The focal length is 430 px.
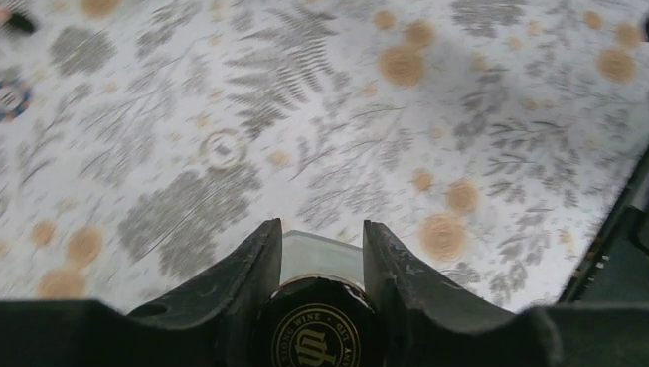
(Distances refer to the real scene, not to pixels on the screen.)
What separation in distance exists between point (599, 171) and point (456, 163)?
13.6 cm

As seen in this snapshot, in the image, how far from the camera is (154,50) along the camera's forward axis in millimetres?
421

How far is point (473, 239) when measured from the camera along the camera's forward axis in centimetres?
37.3

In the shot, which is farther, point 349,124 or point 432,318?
point 349,124

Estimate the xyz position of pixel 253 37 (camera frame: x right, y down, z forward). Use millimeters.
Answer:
(-70, -146, 427)

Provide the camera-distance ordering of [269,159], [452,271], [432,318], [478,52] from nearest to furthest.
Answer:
[432,318] < [452,271] < [269,159] < [478,52]

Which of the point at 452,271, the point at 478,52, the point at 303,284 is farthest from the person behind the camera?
the point at 478,52

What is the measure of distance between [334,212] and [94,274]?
20.9 centimetres

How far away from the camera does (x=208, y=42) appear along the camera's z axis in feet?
1.39

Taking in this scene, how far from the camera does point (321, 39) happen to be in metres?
0.43

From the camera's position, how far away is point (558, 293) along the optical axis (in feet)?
1.19

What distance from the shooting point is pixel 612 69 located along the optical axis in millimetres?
422

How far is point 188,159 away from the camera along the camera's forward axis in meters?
0.39

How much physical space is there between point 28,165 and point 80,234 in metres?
0.08

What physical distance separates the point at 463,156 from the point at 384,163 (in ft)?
0.25

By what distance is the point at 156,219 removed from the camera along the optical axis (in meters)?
0.38

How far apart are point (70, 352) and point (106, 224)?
382 mm

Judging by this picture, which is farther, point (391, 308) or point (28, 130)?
point (28, 130)

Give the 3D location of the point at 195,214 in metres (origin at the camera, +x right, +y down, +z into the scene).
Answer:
(-0.113, 0.027, 0.377)

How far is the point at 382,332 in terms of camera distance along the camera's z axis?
9.9cm

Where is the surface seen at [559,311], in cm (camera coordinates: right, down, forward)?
(2.1, 1.1, 3.7)

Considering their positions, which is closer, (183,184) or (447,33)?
(183,184)

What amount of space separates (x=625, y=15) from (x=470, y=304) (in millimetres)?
508
